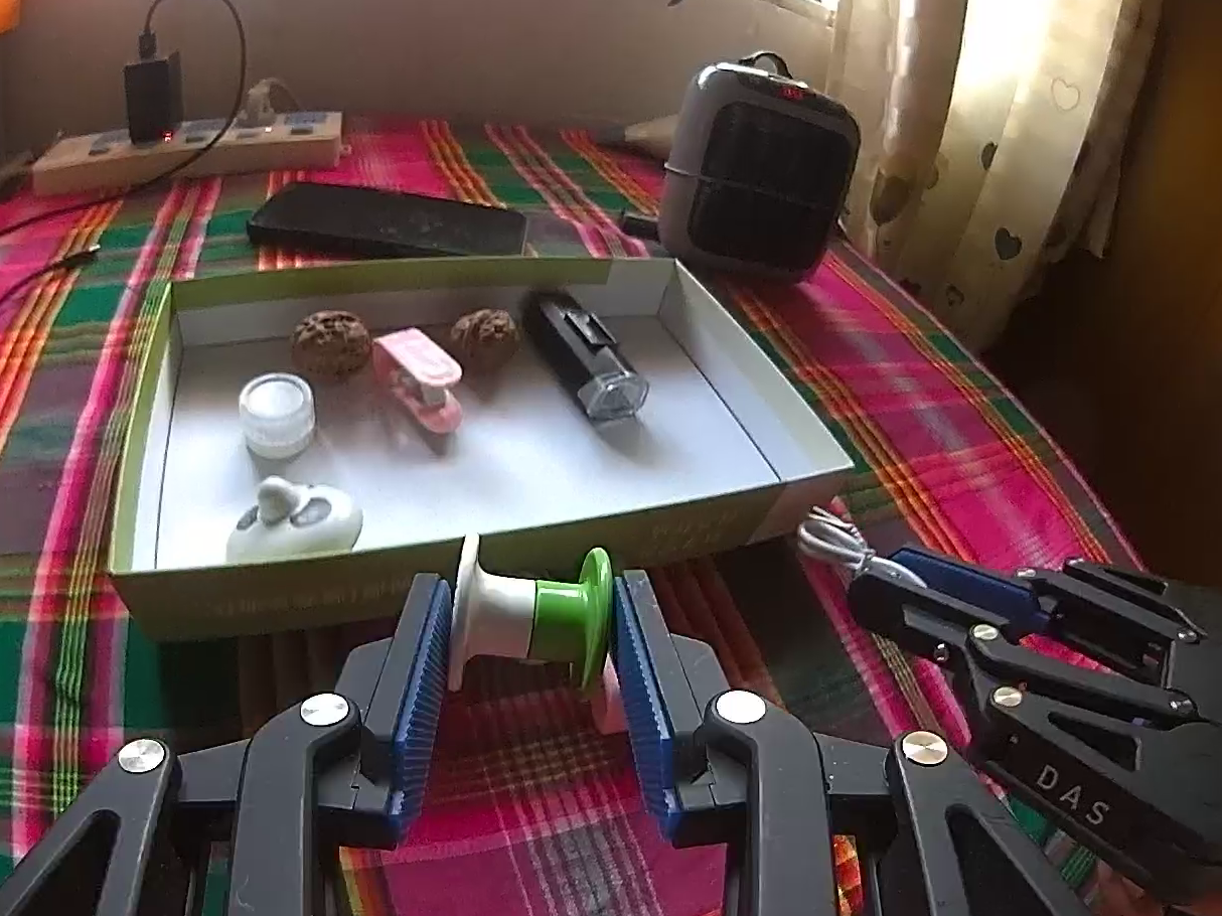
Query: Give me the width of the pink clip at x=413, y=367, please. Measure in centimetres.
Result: The pink clip at x=413, y=367: about 2.7 centimetres.
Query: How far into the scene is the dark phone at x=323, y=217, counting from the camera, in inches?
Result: It's about 12.9 inches away.
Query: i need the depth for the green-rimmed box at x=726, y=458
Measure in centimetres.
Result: Roughly 24.8 centimetres from the viewpoint.
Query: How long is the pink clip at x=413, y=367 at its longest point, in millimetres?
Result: I'd guess 44 millimetres.
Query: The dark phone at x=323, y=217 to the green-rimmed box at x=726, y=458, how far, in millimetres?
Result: It's about 253 millimetres.
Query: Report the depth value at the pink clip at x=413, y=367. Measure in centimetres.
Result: The depth is 22.0 centimetres.
